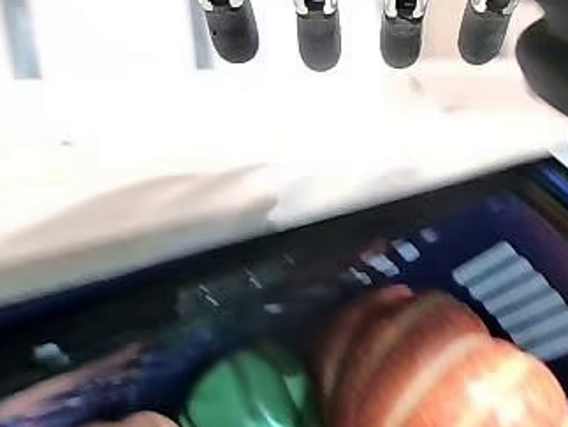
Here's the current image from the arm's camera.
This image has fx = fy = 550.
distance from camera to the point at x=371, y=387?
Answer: I'd say 33.8 cm.
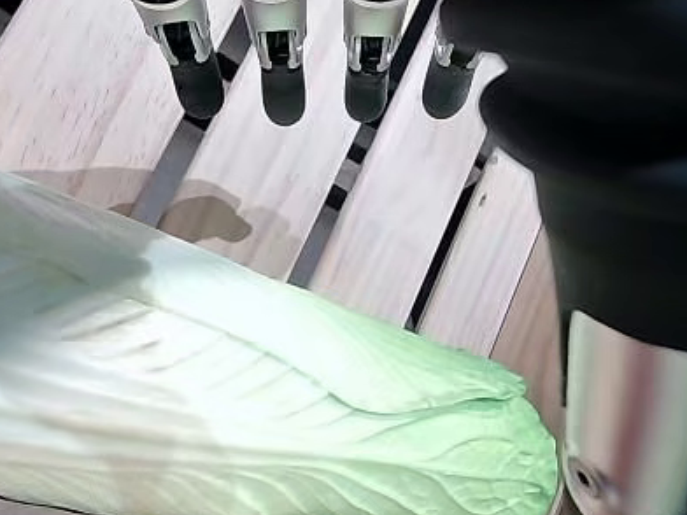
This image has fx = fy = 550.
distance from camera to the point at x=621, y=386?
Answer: I'd say 6.9 cm.
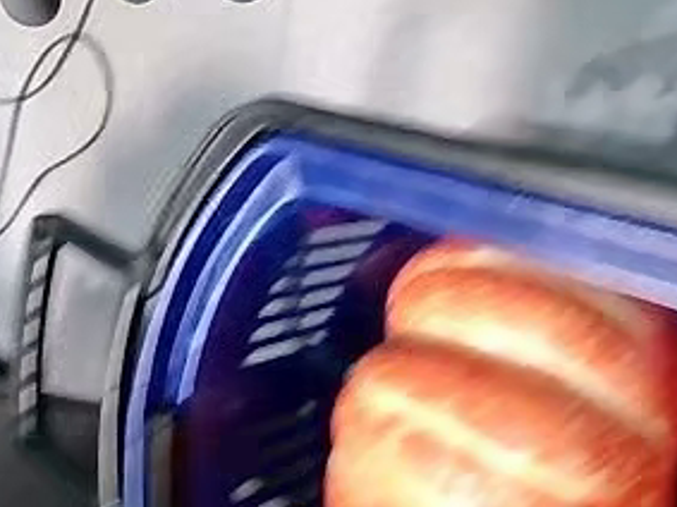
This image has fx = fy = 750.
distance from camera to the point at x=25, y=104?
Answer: I'd say 95.7 cm.
